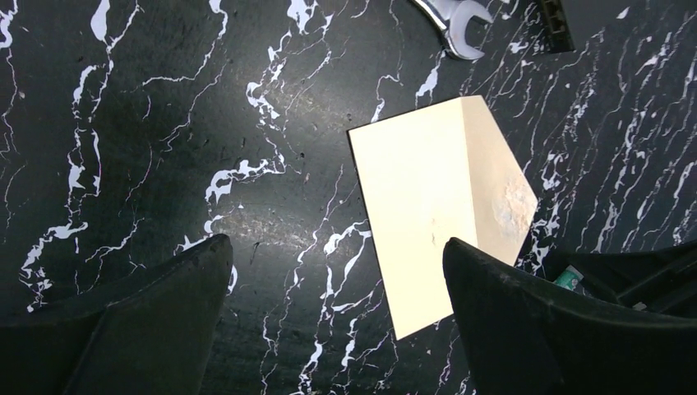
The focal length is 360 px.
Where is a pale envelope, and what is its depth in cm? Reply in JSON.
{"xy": [444, 183], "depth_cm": 33.5}
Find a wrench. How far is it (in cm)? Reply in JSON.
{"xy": [449, 16], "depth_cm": 28.9}
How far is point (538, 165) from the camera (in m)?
0.377
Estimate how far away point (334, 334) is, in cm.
33.6
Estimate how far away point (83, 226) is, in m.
0.241
